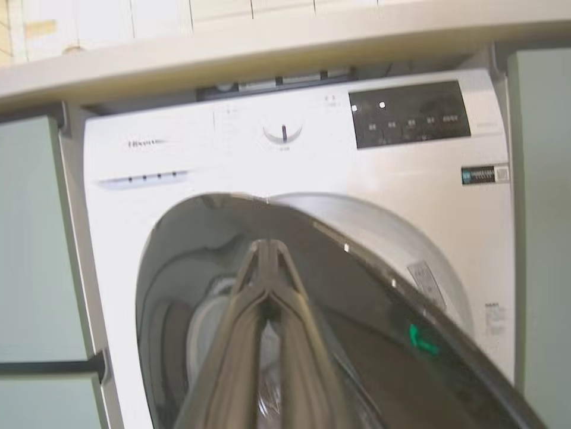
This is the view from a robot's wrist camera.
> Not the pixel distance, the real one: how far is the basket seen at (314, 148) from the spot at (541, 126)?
No basket in view.
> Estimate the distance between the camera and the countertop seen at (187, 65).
0.347 m.
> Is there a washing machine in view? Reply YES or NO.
YES.
